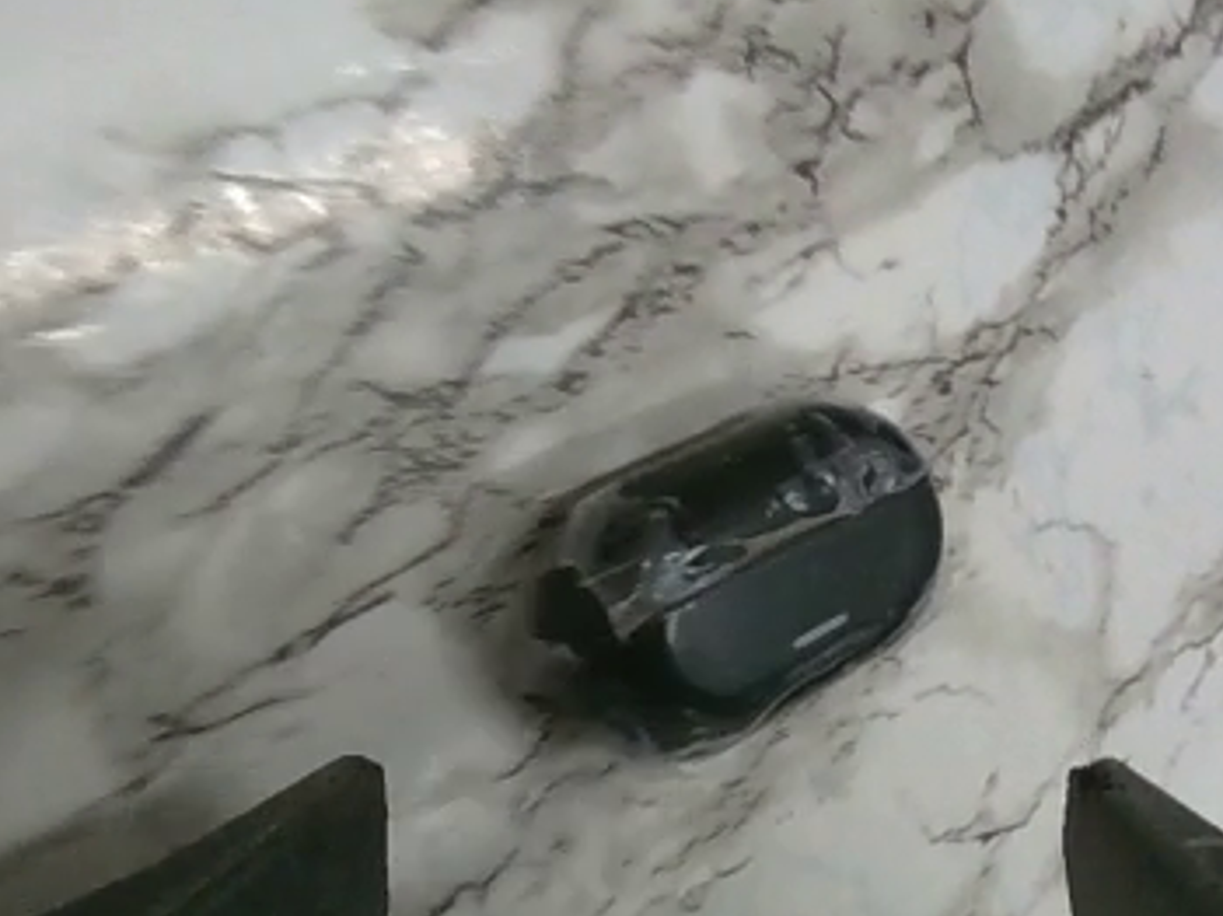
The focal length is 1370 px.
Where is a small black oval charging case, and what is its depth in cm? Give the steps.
Pixel: (763, 550)
Edges: (668, 449), (815, 683)
Size in pixels = √((815 − 668)² + (683 − 449)²) = 276 px
Real size ≈ 3.7 cm
Distance = focal length × real size ÷ size in pixels = 1370 × 3.7 ÷ 276 = 18.4 cm
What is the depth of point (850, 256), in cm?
21.9
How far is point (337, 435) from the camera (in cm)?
16.8
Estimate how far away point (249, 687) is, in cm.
16.3
